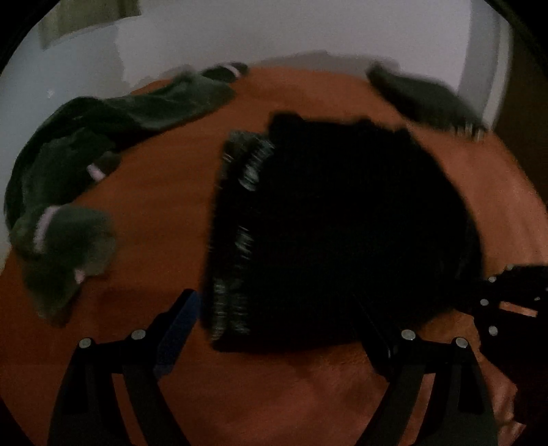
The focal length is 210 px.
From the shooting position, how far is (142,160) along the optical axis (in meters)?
0.287

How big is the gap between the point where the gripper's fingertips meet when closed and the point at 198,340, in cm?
9.2

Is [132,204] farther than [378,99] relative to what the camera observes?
No

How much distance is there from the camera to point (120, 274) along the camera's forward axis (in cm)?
18.6

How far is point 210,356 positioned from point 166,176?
234 mm

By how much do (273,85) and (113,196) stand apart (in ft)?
1.500

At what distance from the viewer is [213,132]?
322 mm

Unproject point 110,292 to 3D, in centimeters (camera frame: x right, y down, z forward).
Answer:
(-17.9, 7.0, 17.4)

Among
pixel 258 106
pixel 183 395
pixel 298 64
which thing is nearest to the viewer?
pixel 183 395

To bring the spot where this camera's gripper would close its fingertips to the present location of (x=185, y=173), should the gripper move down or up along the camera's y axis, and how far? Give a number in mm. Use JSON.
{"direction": "up", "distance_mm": 110}

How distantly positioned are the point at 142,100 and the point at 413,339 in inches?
20.64

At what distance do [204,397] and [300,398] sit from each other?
0.079 metres

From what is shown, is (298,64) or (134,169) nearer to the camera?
(134,169)

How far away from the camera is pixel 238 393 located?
130mm

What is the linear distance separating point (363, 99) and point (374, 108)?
5.4cm

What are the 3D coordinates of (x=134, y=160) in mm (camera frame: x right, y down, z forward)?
(-236, -116, 290)

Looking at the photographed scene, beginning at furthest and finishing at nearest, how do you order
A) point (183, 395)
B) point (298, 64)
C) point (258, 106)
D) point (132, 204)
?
point (298, 64) → point (258, 106) → point (132, 204) → point (183, 395)

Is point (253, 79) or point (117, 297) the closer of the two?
point (117, 297)

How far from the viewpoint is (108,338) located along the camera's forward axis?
0.145 meters

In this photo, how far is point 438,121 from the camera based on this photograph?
0.351 metres

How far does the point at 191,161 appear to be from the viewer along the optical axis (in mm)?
279

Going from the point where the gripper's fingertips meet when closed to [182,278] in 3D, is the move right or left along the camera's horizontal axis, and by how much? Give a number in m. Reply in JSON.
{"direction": "left", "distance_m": 0.087}

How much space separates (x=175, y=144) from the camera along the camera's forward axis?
1.000 ft

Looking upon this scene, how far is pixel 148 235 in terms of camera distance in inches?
8.35

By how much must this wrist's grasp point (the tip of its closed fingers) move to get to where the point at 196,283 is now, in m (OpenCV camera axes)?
(-0.072, 0.016, 0.055)

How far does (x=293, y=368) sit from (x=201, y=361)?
76 mm

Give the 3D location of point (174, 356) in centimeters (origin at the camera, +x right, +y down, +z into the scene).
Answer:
(-4.2, 5.4, 7.1)
